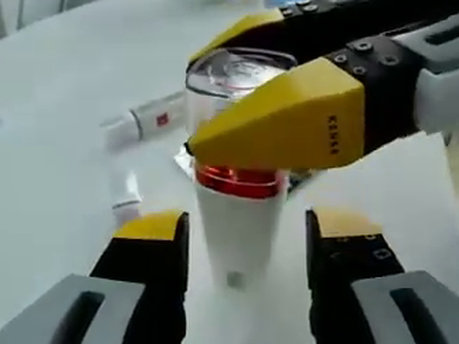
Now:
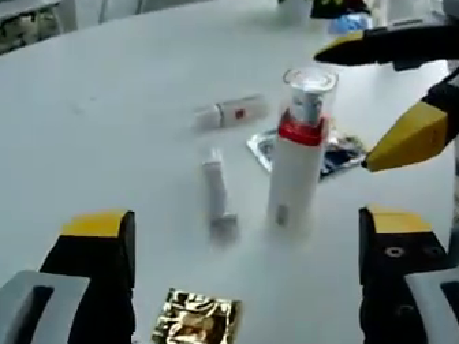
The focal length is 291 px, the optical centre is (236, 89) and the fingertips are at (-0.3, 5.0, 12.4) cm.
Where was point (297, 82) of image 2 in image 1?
[207, 76]
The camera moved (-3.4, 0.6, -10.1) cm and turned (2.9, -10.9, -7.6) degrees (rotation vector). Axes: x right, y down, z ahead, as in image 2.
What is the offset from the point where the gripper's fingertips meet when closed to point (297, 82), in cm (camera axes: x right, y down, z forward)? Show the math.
Match in image 1: (207, 76)
Lens distortion: small
Without the rotation = (207, 76) rotated by (-2.9, 10.9, 7.6) degrees = (263, 91)
Disparity in x = 263 - 297 = -34 px
Pixels from centre = 263 - 236 = 27 px
Depth = (focal length * move right - pixels from centre * move ahead) / disparity = (291 * (-3.4) - 27 * (-10.1)) / (-34) = (-989.4 - (-272.7)) / (-34) = -716.7 / (-34) = 21.1 cm
Right of the camera = (x - centre x) * depth / focal length = (297 - 236) * 21.1 / 291 = 4.4 cm
Down from the camera = (y - centre y) * depth / focal length = (82 - 89) * 21.1 / 291 = -0.5 cm
Offset = (right, down, depth) - fingertips = (4.4, -0.5, 21.1) - (-0.3, 5.0, 12.4) = (4.7, -5.5, 8.7) cm
Would the fingertips close on that exact spot? no
